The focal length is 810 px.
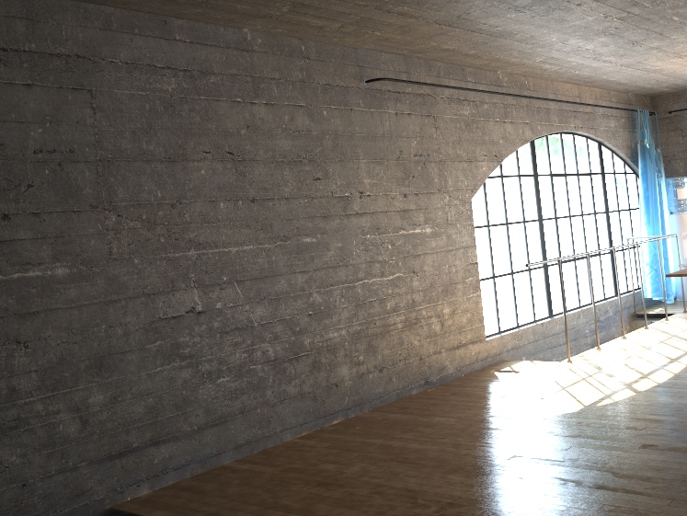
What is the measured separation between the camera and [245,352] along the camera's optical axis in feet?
15.8

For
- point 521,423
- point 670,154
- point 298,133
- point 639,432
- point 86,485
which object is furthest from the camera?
point 670,154

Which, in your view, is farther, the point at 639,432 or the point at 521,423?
the point at 521,423

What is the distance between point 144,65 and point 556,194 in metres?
32.0

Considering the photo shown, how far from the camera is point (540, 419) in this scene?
4.85m

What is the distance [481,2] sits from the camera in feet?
15.5

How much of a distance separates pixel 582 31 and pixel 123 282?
3.72 metres

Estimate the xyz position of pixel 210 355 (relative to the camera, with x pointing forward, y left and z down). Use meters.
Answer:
(4.64, 0.74, 0.54)

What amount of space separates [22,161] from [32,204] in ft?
0.68

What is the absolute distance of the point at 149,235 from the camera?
4.37 m

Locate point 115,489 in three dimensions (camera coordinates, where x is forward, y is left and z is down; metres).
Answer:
(4.18, 1.12, 1.13)

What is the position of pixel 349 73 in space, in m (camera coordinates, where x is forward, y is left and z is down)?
(5.63, -0.04, -1.30)

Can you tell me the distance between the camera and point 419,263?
6.11m

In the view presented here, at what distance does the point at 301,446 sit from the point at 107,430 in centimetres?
119

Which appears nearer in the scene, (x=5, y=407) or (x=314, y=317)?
(x=5, y=407)

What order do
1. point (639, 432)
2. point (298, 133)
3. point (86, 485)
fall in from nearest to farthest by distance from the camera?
1. point (86, 485)
2. point (639, 432)
3. point (298, 133)

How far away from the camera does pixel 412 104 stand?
6154 mm

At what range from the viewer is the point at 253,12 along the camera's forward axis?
4563 millimetres

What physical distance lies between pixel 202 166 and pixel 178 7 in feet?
2.92

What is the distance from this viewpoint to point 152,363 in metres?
4.36

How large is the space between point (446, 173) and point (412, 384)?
1683 mm

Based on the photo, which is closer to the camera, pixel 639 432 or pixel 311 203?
pixel 639 432

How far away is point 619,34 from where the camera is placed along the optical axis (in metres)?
5.99
